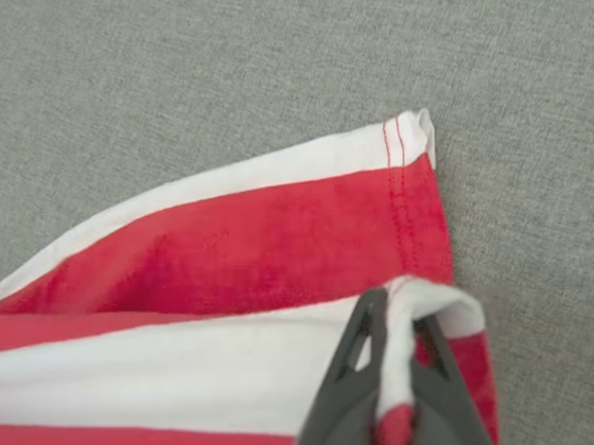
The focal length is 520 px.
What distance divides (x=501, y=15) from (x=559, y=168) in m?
0.064

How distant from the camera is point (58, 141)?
28.5 centimetres

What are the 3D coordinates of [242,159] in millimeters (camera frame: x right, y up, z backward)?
(-22, 26, -226)

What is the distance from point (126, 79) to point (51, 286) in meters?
0.104

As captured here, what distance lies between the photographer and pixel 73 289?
236mm

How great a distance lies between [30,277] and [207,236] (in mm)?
107

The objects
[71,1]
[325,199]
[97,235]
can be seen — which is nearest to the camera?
[325,199]

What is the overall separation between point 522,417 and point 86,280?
181 mm

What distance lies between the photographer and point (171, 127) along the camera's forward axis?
0.818ft

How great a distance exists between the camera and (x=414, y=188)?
0.596 ft

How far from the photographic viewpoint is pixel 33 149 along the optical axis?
0.294m

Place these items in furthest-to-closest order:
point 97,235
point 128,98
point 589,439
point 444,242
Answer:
point 128,98 > point 97,235 > point 444,242 > point 589,439

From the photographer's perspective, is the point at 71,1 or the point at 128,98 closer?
the point at 128,98

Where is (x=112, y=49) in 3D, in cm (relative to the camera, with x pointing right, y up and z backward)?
(-9.0, 8.6, -28.1)

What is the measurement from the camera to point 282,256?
0.639ft

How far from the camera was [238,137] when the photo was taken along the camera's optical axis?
230 millimetres

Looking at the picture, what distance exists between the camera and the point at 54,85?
297mm

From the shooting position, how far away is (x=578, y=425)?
14.5cm

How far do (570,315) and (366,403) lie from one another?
0.111 metres

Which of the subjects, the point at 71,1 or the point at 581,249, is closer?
the point at 581,249

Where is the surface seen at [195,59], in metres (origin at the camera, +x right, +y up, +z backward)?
(-0.045, 0.073, -0.252)

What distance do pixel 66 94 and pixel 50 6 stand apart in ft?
0.201

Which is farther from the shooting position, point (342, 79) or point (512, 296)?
point (342, 79)
